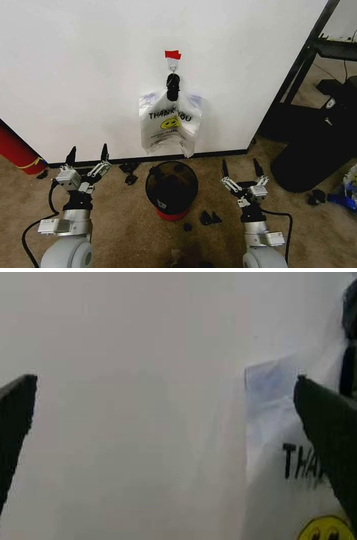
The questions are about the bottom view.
[request] i need the depth for the bag @ (x=320, y=527)
I need it in centimeters. Roughly is fine. Tell me briefly.
[reply] Estimated at 44 cm.
[request] At what distance from the camera does the point at (x=68, y=517) appear (centimeters)? Roughly is fine. Tell me briefly.
[reply] About 41 cm.
[request] From this vantage point, how far off is the point at (x=105, y=308) (centimeters)? Roughly is fine. Tell me briefly.
[reply] Looks like 38 cm.
[request] Estimate the distance between the camera and the point at (x=226, y=525). I need it in centimeters. Roughly is fine. Tell me briefly.
[reply] The depth is 45 cm.
[request] Estimate how far from the lens the point at (x=249, y=288) is. I need it in centimeters. Roughly is fine. Tell me briefly.
[reply] 41 cm, roughly.
